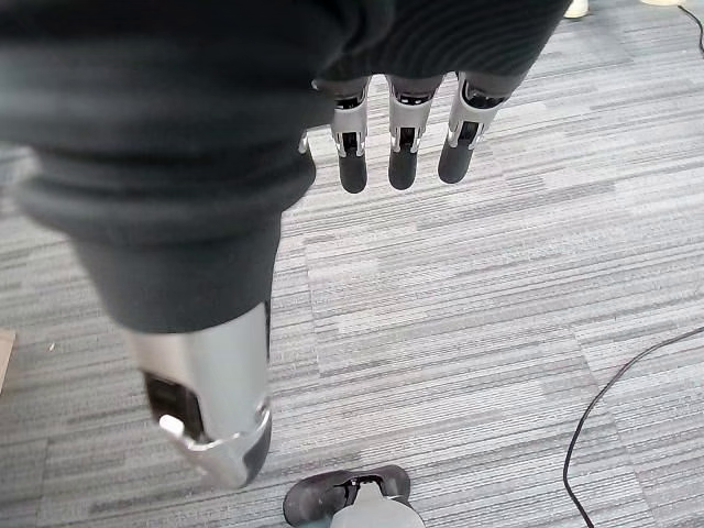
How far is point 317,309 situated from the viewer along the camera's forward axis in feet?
2.050

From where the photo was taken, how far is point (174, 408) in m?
0.079

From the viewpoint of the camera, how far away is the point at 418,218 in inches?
27.24

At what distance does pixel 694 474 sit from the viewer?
0.482 m

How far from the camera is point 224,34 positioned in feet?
0.146

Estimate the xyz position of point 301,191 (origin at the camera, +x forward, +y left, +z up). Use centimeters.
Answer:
(6.8, 0.7, 1.7)

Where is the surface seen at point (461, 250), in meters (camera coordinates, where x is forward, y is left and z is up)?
(0.656, -0.238, 0.058)

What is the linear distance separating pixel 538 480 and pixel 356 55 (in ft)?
2.017

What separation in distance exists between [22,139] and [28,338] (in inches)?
30.98

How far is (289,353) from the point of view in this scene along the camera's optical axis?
594 millimetres

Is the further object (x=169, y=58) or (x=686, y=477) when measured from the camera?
(x=686, y=477)

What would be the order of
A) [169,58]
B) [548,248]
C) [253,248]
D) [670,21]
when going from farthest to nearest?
1. [670,21]
2. [548,248]
3. [253,248]
4. [169,58]

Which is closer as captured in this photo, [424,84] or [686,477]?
[424,84]

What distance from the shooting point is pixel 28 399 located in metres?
0.587

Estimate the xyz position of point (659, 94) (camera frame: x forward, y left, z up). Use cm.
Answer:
(76.7, -72.6, 41.8)

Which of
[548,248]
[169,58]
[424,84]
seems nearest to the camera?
[169,58]

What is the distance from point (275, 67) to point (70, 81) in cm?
2.6

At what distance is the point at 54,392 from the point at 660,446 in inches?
37.68

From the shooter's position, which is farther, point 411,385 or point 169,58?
point 411,385

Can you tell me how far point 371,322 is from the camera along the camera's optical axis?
60.8 cm

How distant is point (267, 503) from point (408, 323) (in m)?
0.350

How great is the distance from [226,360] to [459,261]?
62.9 cm

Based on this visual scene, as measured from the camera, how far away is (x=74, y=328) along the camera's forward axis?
63.5 cm
